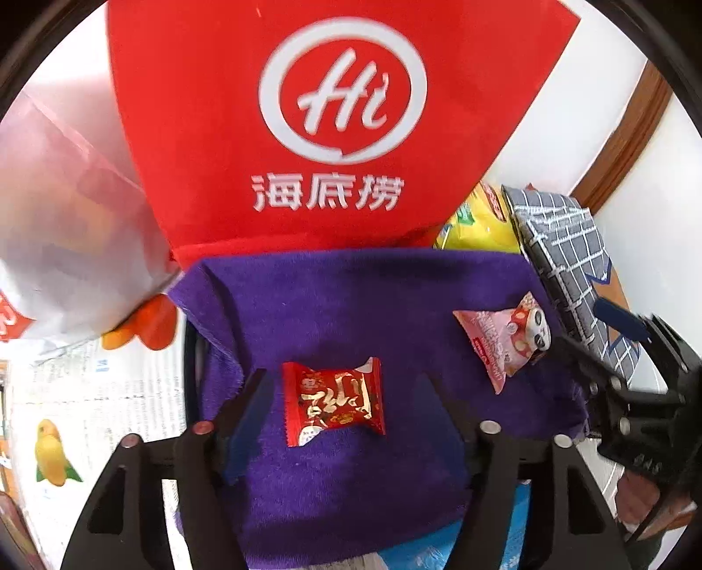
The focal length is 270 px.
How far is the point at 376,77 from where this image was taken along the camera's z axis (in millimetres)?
93

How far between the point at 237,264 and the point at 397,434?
0.550 ft

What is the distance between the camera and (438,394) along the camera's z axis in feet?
0.29

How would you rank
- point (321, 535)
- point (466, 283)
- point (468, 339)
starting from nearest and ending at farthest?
1. point (321, 535)
2. point (468, 339)
3. point (466, 283)

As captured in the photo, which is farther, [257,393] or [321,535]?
[321,535]

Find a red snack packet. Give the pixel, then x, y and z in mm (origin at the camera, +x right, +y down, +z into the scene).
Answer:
(336, 401), at (-6, 60, 159)

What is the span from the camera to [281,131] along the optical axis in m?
0.11

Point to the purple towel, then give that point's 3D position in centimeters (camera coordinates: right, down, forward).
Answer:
(351,298), at (0.4, -0.5, 21.8)

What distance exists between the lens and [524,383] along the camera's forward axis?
21.0 centimetres

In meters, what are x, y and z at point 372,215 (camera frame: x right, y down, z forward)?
(0.018, -0.062, 0.182)

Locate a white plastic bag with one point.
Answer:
[66, 228]

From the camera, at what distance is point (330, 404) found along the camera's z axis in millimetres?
158

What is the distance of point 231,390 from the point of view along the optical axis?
159 millimetres

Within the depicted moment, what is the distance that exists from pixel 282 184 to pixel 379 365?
5.48 inches

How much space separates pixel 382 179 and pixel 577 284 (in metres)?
0.34

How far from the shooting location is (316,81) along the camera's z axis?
91 mm

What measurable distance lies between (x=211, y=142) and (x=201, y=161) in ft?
0.04

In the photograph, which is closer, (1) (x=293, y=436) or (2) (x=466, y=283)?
(1) (x=293, y=436)

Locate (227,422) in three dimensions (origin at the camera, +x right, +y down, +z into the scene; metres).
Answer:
(-0.039, 0.039, 0.077)

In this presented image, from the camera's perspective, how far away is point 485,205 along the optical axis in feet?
0.87
